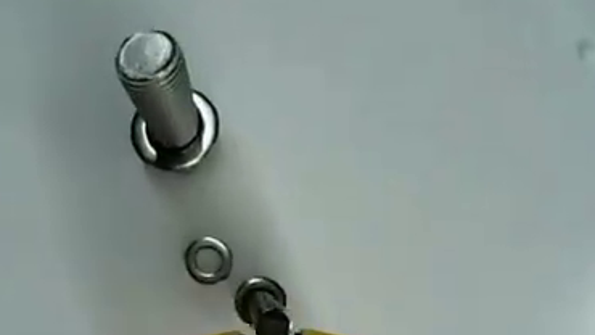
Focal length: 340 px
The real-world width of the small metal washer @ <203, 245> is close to 2.0 centimetres.
